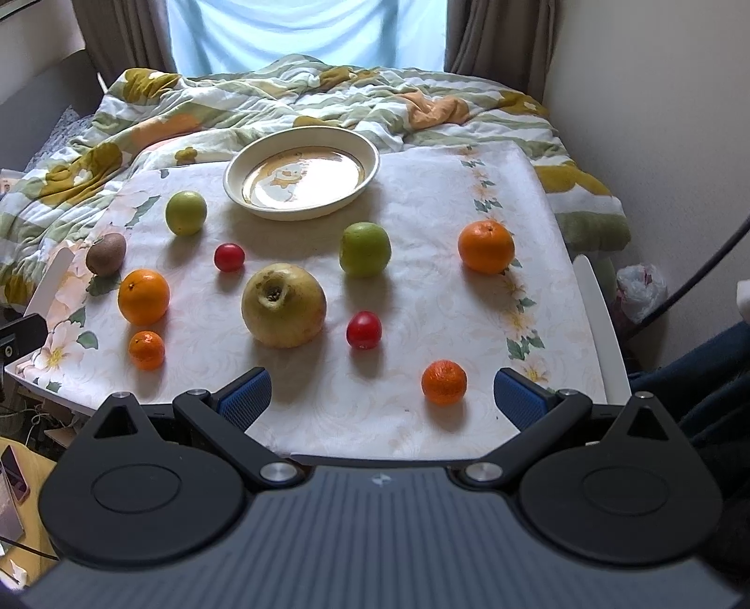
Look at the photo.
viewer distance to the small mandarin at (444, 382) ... 25.2 centimetres.
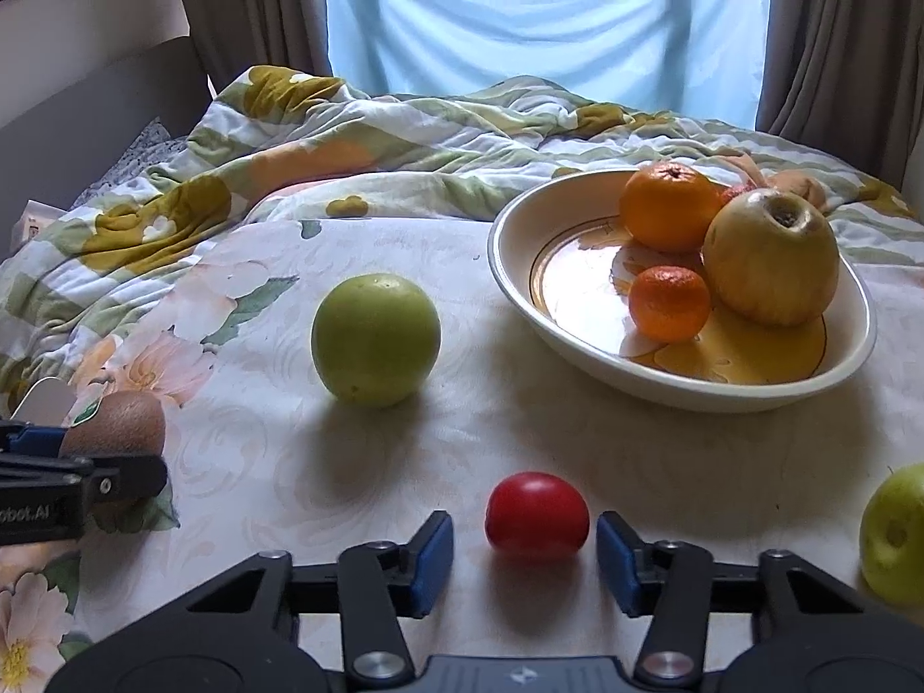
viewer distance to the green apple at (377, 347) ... 17.6 centimetres.
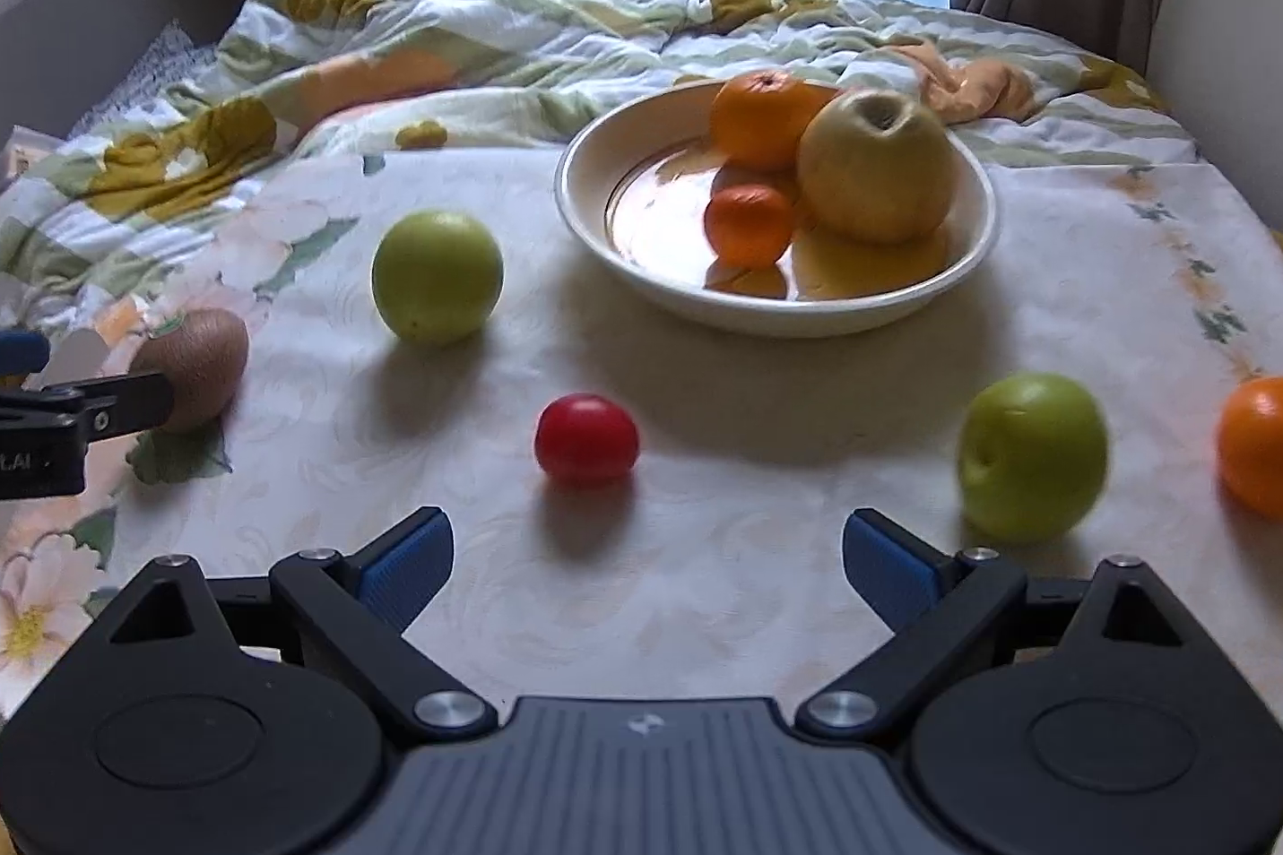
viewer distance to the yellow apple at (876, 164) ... 24.8 centimetres.
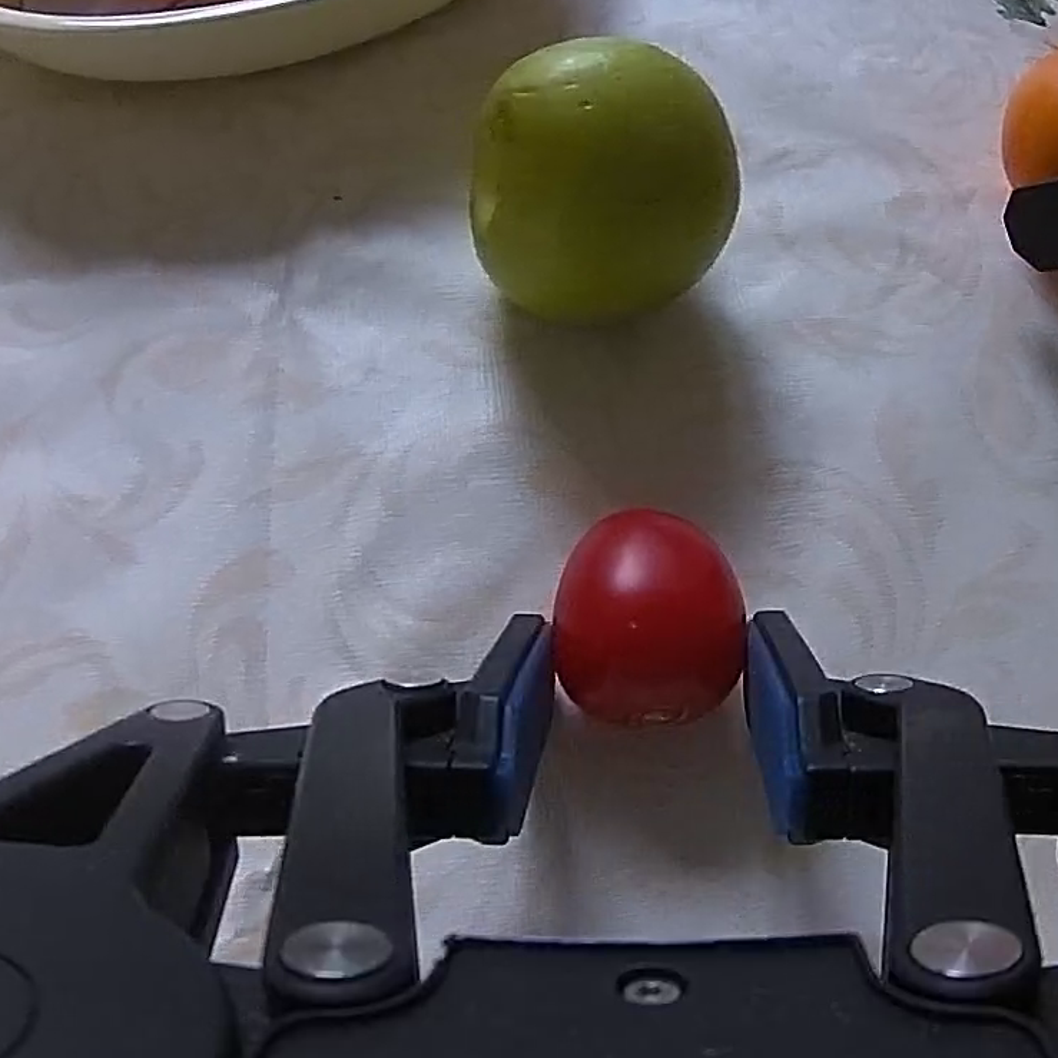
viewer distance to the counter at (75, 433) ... 17.9 centimetres.
